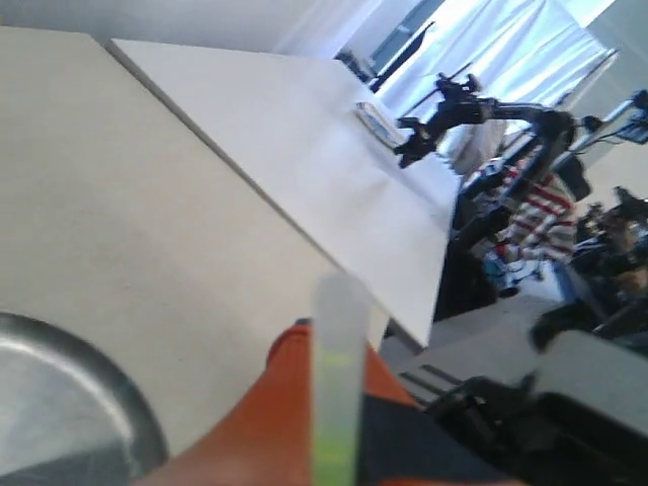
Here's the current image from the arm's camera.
The distance from the camera to point (557, 289) is 61.6 in.
The depth of point (147, 347) is 18.8 in.
The depth gap between point (221, 379) and the farther point (191, 53) is 22.2 in.
Between point (377, 38) and point (60, 399), the one that lies farther from the camera is point (377, 38).
The distance from the camera to point (421, 286) comes out to 40.3 in.
The 3D distance between point (60, 399) and point (147, 347) comes to 3.9 in.
